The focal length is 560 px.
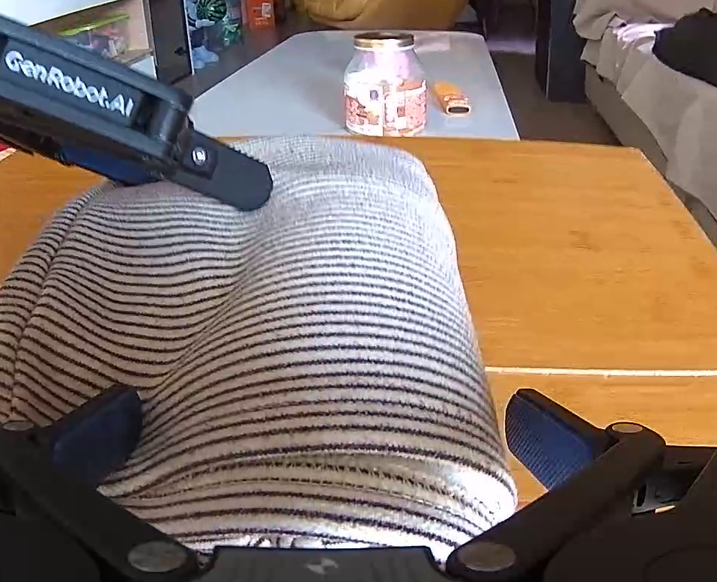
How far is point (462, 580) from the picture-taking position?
0.175ft

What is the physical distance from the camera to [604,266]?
273 mm

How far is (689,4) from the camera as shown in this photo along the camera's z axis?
170.9 cm

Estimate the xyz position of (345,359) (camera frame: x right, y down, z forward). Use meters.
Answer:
(-0.003, 0.016, 0.130)

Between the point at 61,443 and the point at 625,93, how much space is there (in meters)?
1.691

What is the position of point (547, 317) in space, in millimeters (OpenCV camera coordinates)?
(84, 12, 241)

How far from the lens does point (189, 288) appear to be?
6.24 inches

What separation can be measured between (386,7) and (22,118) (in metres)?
2.207

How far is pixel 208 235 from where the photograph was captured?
6.69 inches

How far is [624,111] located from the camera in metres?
1.623

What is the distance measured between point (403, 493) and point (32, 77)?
124 mm

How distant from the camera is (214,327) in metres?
0.147

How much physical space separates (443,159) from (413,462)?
31.2 centimetres

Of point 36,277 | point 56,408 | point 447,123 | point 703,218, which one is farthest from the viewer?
point 703,218

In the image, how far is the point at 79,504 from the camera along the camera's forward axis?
0.064m

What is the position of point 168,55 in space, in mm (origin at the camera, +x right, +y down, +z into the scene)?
(-1021, -1270, 2715)

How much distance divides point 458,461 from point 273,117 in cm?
84.3

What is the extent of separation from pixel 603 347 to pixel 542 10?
259.8 cm

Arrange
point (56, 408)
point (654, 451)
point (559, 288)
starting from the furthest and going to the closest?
1. point (559, 288)
2. point (56, 408)
3. point (654, 451)

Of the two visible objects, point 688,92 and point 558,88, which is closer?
point 688,92

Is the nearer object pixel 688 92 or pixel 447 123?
pixel 447 123

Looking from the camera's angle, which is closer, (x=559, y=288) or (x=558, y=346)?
(x=558, y=346)

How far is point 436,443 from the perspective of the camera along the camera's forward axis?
117 millimetres
